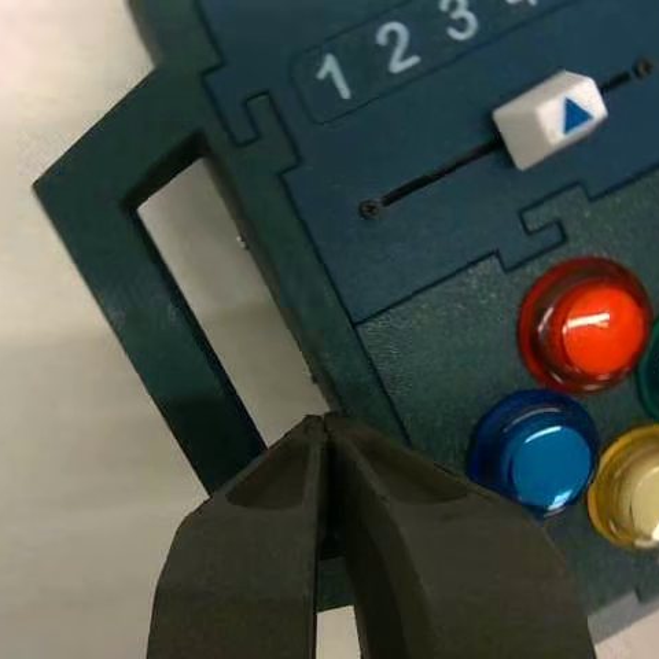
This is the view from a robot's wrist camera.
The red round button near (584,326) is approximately 1.2 in in width.
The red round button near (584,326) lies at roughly 5.3 in from the camera.
